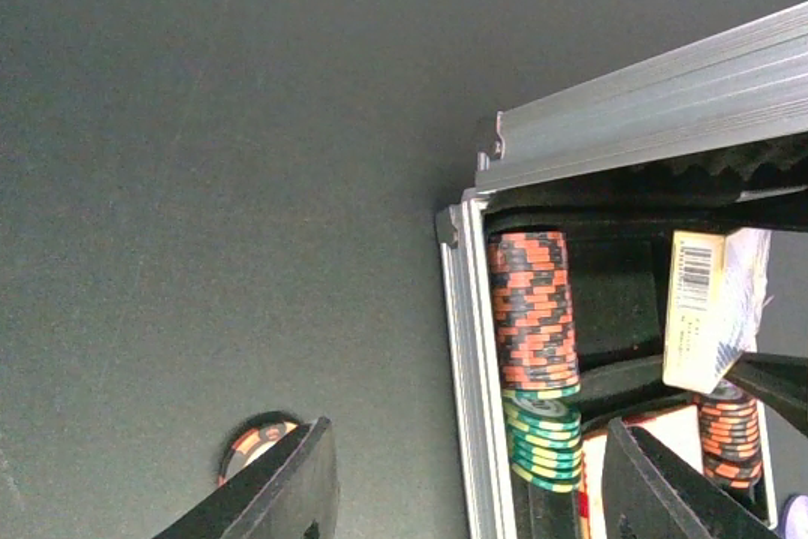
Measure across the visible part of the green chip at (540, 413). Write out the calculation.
Real size ≈ 3.5 cm
Edge pixels: (504, 412), (579, 416)
Apparent size = √((579 − 504)² + (416 − 412)²) = 75 px
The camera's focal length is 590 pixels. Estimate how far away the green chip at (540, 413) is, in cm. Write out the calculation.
Depth = focal length × real size ÷ apparent size = 590 × 3.5 ÷ 75 = 27.5 cm
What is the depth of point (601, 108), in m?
0.20
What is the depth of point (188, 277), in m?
0.22
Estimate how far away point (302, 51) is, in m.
0.25
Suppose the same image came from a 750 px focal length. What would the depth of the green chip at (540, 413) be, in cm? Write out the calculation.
Depth = focal length × real size ÷ apparent size = 750 × 3.5 ÷ 75 = 35.0 cm
